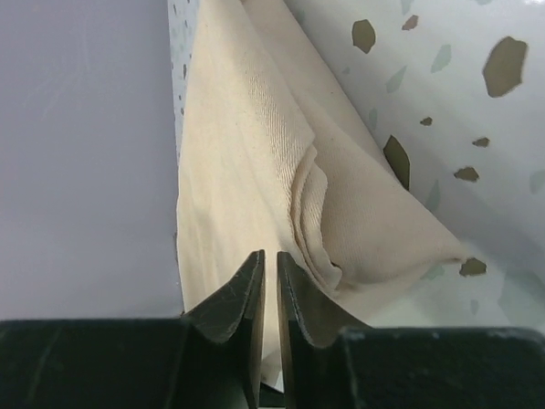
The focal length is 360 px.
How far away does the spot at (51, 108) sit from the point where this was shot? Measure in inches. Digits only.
21.9
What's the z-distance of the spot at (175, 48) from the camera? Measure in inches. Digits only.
20.1
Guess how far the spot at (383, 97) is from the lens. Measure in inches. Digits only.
6.9
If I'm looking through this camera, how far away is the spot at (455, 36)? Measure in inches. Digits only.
5.4
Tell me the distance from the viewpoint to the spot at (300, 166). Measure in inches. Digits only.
5.4
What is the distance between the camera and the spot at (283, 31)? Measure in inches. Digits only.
8.1
